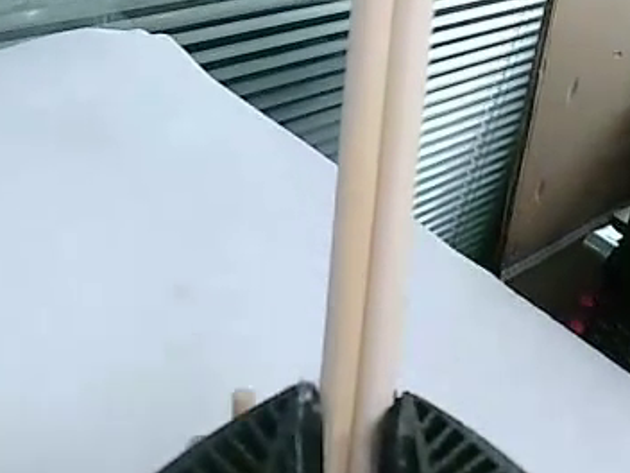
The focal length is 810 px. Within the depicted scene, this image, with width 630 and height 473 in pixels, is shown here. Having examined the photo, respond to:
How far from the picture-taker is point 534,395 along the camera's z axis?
44.2cm

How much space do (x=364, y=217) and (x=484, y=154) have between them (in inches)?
44.08

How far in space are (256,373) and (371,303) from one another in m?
0.315

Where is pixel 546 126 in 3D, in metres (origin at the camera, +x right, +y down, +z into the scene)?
(0.350, -0.166, 1.219)

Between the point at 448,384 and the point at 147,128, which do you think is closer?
the point at 448,384

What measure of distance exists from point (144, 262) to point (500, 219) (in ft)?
3.099

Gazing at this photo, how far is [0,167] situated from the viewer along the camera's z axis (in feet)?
1.799

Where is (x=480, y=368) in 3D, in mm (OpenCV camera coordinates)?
(94, 74, 453)

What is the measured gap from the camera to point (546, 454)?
16.20 inches

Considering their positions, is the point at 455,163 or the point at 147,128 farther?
the point at 455,163

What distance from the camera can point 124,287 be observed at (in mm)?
475

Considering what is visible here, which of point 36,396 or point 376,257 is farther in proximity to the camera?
point 36,396

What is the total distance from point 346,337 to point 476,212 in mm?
1184

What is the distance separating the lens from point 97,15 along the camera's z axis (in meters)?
0.760

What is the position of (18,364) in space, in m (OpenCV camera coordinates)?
(-0.152, 0.066, 0.424)

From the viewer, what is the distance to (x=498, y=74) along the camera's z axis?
3.703ft

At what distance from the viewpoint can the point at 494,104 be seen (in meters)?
1.162

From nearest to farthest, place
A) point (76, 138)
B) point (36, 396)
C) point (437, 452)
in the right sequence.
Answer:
point (437, 452), point (36, 396), point (76, 138)

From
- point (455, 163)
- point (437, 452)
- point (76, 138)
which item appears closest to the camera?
point (437, 452)

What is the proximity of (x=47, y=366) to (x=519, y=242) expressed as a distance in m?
1.057

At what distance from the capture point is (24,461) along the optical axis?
1.253ft

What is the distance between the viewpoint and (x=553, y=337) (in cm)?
48.0

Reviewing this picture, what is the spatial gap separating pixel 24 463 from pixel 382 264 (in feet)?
1.012
